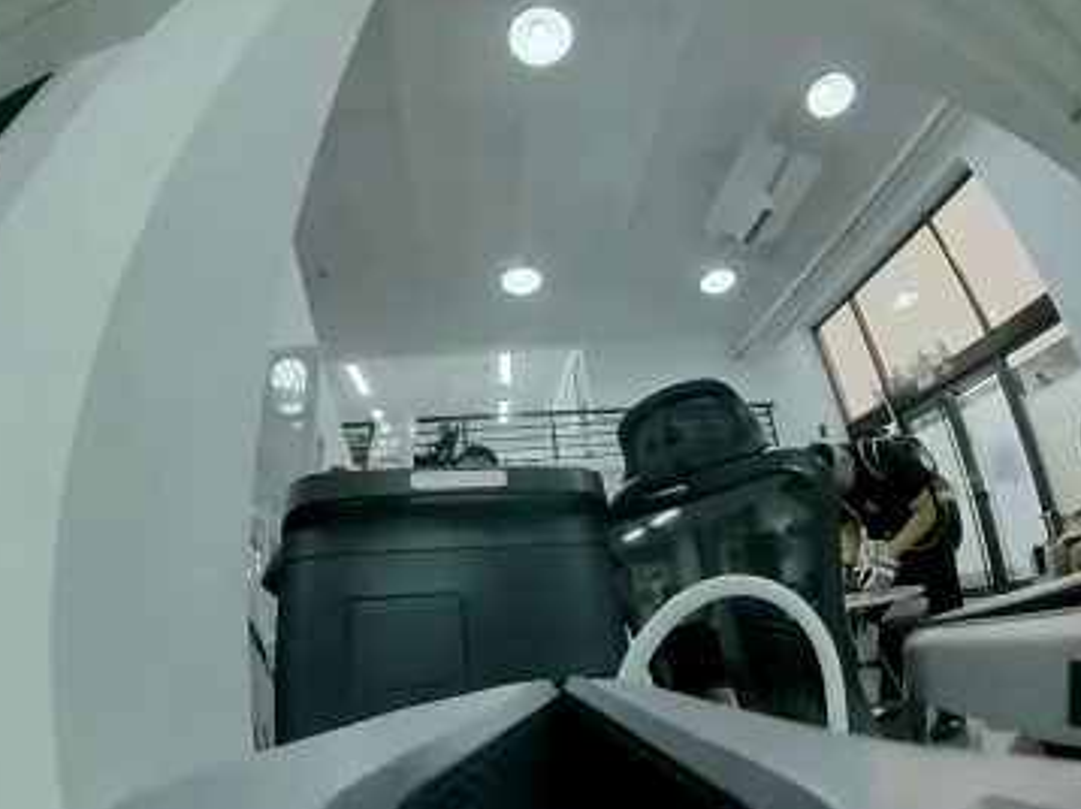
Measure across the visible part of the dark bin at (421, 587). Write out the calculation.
Real size ~ 50.5 cm
Edges: (278, 611), (612, 561)
Size in the image = sqrt((612 - 278)**2 + (611 - 561)**2) = 338 px
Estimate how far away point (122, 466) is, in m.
0.241
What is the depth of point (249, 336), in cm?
42.0
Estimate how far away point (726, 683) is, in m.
0.740
